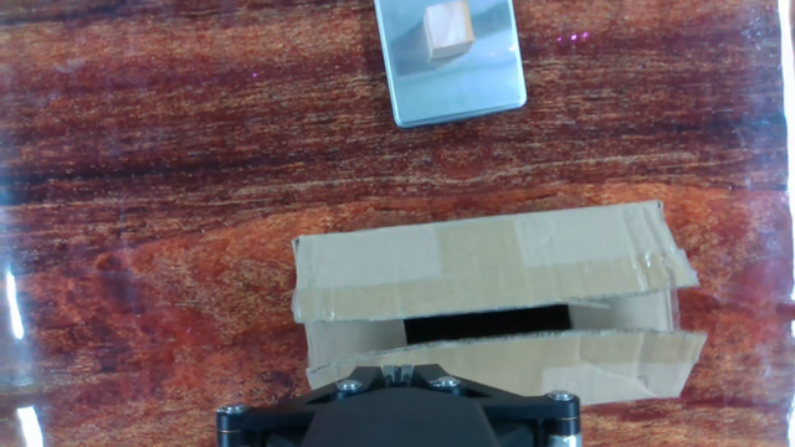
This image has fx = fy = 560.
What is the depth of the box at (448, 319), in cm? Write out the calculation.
True size ≈ 21.1 cm
Edge pixels: (307, 333), (675, 297)
Size in the image = √((675 - 307)² + (333 - 297)²) = 370 px
Distance from the camera = focal length × true size / size in the image = 560 × 21.1 / 370 = 31.9 cm
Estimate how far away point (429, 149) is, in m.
0.460
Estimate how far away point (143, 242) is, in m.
0.464
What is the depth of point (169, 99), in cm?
45.8
